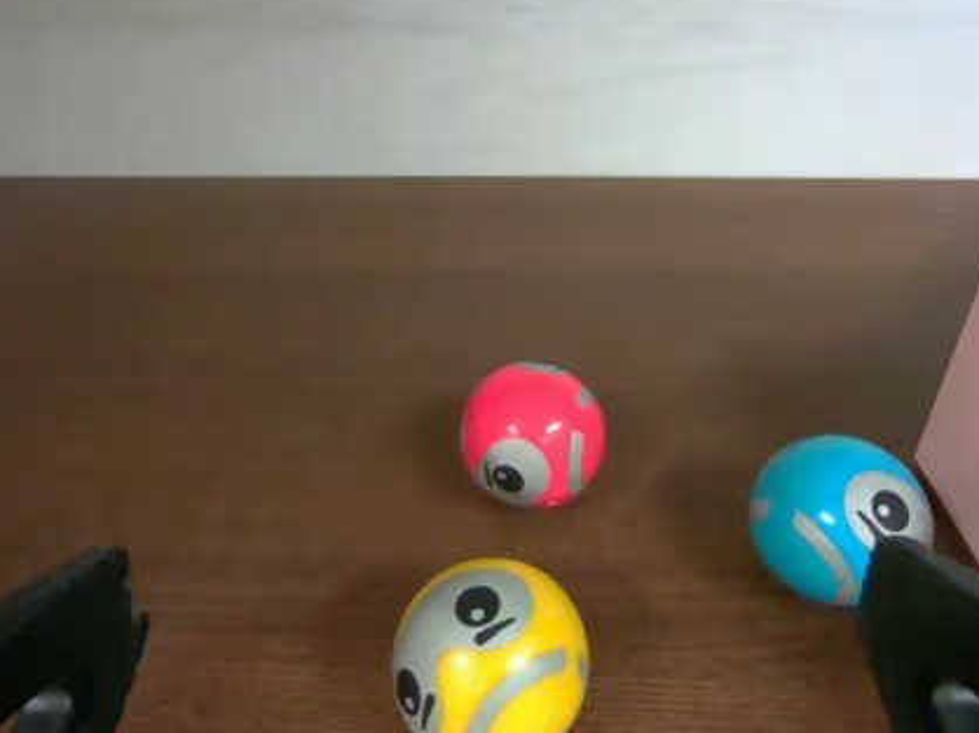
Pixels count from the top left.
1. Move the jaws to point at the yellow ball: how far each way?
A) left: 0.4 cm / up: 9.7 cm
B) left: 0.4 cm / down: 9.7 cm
B
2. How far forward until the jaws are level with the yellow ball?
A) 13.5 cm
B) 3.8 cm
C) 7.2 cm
C
